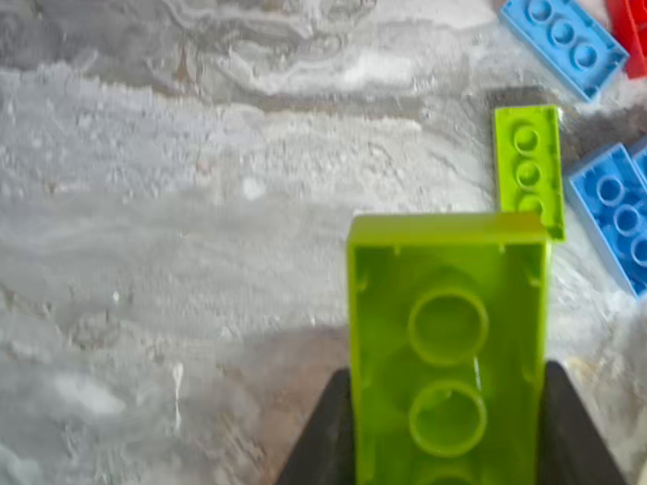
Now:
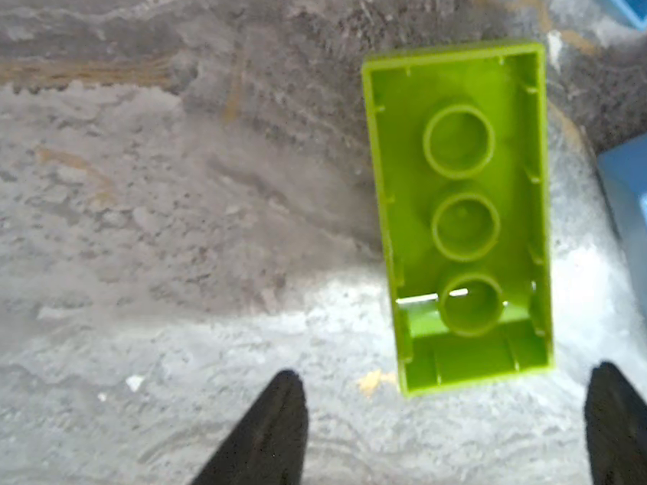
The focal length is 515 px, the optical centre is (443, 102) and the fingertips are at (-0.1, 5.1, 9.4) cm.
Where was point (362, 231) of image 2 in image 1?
[483, 185]
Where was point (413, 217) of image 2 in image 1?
[509, 171]
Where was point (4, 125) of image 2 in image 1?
[357, 131]
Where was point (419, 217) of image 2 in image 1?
[512, 171]
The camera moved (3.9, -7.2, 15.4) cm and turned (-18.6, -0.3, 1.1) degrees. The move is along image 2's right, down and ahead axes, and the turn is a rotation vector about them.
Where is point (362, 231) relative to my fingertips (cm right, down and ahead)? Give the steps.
Same point in image 1: (483, 185)
Lens distortion: small
Corrected for the turn = (483, 185) rotated by (18.6, 0.3, -1.1) degrees = (486, 16)
Shift in y = 16 - 231 = -215 px
Pixels from centre = 16 - 102 = -86 px
Depth = (focal length · move down - pixels from centre · move ahead) / shift = (515 · (-7.2) - (-86) · 15.4) / (-215) = (-3708 - (-1324.4)) / (-215) = -2383.6 / (-215) = 11.1 cm
Right of the camera ≈ -1.7 cm
Down from the camera ≈ 2.6 cm
Offset = (right, down, depth) - fingertips = (-1.7, 2.6, 11.1) - (-0.1, 5.1, 9.4) = (-1.6, -2.5, 1.7) cm
Between the fingers? no
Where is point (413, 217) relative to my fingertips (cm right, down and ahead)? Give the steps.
Same point in image 1: (509, 171)
Lens distortion: small
Corrected for the turn = (509, 171) rotated by (18.6, 0.3, -1.1) degrees = (512, 1)
Shift in y = 1 - 217 = -216 px
Pixels from centre = 1 - 102 = -101 px
Depth = (focal length · move down - pixels from centre · move ahead) / shift = (515 · (-7.2) - (-101) · 15.4) / (-216) = (-3708 - (-1555.4)) / (-216) = -2152.6 / (-216) = 10.0 cm
Right of the camera = (x - centre x) · depth / focal length = (413 - 443) · 10.0 / 515 = -0.6 cm
Down from the camera = (y - centre y) · depth / focal length = (217 - 102) · 10.0 / 515 = 2.2 cm
Offset = (right, down, depth) - fingertips = (-0.6, 2.2, 10.0) - (-0.1, 5.1, 9.4) = (-0.5, -2.9, 0.6) cm
Between the fingers? no
